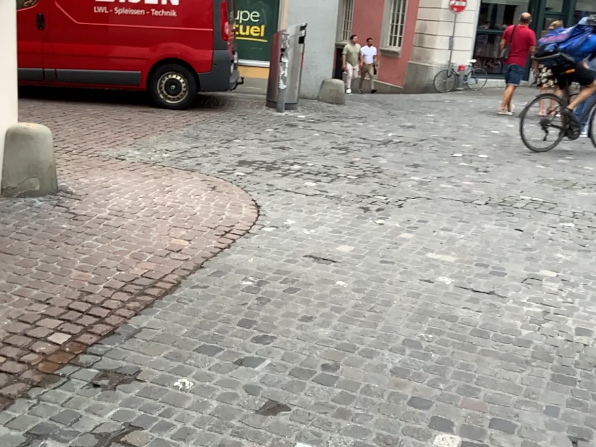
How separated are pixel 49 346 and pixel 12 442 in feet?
2.42

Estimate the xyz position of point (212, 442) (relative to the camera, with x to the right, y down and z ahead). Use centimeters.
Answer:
(-29, 75, 270)

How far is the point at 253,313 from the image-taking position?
3.85 meters

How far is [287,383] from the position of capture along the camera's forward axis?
3.15 metres

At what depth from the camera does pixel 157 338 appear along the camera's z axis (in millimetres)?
3510

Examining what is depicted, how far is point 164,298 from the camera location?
3.99 meters

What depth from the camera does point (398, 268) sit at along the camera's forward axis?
460 centimetres

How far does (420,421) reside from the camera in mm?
2924

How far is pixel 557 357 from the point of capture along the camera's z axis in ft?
11.6

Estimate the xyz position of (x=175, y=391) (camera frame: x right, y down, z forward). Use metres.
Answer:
(-0.47, 0.65, 3.05)

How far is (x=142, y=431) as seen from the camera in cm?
275

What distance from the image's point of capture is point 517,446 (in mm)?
2791

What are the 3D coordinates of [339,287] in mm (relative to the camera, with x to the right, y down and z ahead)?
(219, 341, 4252)
